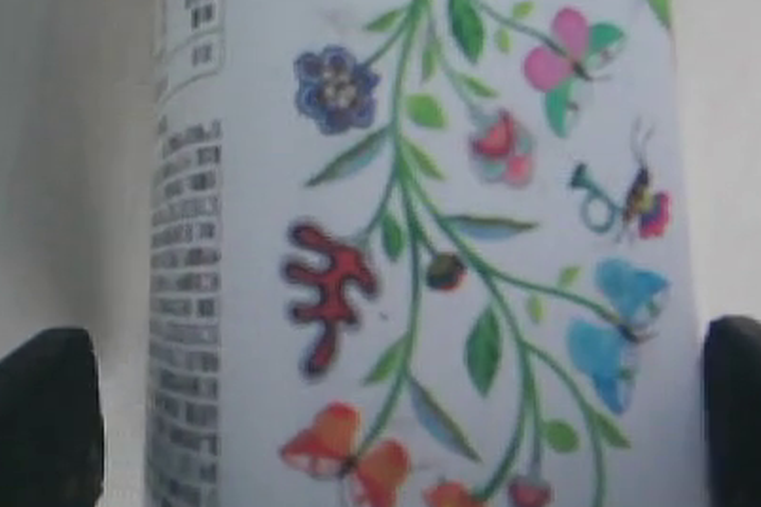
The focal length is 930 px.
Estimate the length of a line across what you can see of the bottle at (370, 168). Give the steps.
Actual size: about 5.9 cm
Edges: (156, 168), (680, 168)
Size in the image = 680 - 156 = 524 px
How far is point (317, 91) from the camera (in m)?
0.092
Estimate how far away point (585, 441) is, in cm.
9.2
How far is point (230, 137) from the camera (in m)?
0.093
